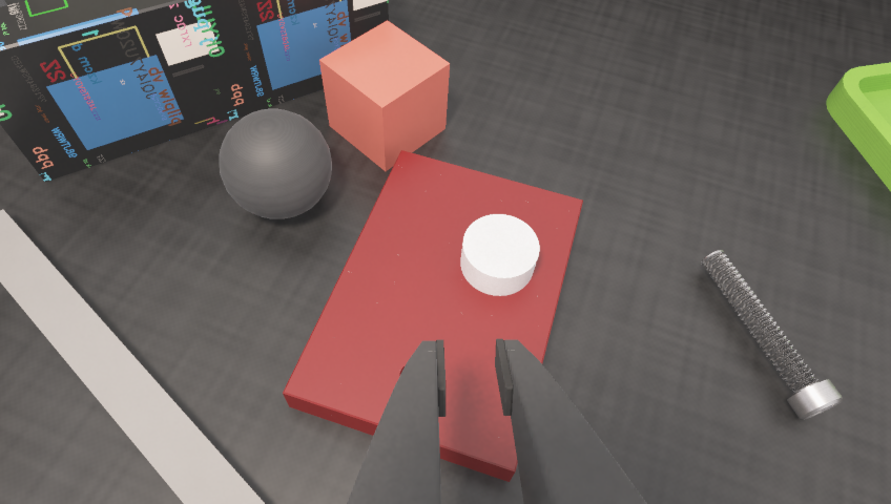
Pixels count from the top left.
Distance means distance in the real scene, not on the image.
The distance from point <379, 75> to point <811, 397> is 7.8 in.
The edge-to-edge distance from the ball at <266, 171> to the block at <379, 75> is 0.7 in.
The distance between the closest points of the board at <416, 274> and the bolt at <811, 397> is 2.0 in.
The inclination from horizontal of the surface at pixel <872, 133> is 89 degrees.
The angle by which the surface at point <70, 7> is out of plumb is 90 degrees.
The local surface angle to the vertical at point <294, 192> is 14 degrees.
